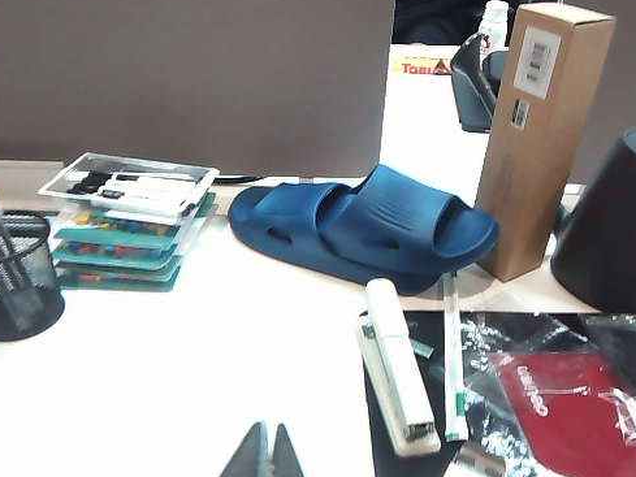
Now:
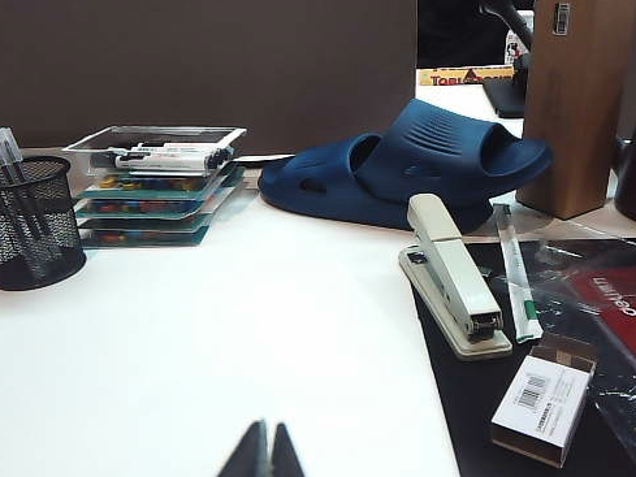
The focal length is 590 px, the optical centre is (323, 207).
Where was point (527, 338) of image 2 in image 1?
[453, 437]
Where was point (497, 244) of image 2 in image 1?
[441, 314]
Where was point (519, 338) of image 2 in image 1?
[447, 435]
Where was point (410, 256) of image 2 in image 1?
[364, 329]
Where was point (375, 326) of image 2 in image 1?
[328, 409]
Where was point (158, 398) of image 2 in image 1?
out of view
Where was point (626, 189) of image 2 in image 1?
[561, 256]
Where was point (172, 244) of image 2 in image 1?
[146, 288]
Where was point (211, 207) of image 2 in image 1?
[183, 247]
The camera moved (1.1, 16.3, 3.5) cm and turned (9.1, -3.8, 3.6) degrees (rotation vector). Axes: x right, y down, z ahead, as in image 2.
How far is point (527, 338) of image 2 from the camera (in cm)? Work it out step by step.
Same point in image 1: (453, 437)
Lens distortion: small
Corrected for the turn = (453, 437) rotated by (-9.1, 3.8, -3.6) degrees = (526, 548)
Parallax in y = 548 - 338 = 210 px
Pixels from centre = 548 - 207 = 341 px
Depth = (focal length × move down - pixels from centre × move ahead) / parallax = (590 × 16.3 - 341 × 3.5) / 210 = (9617 - 1193.5) / 210 = 8423.5 / 210 = 40.1 cm
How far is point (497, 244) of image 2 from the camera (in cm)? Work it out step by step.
Same point in image 1: (441, 314)
Lens distortion: small
Corrected for the turn = (441, 314) rotated by (-9.1, 3.8, -3.6) degrees = (498, 408)
Parallax in y = 408 - 244 = 164 px
Pixels from centre = 408 - 207 = 201 px
Depth = (focal length × move down - pixels from centre × move ahead) / parallax = (590 × 16.3 - 201 × 3.5) / 164 = (9617 - 703.5) / 164 = 8913.5 / 164 = 54.4 cm
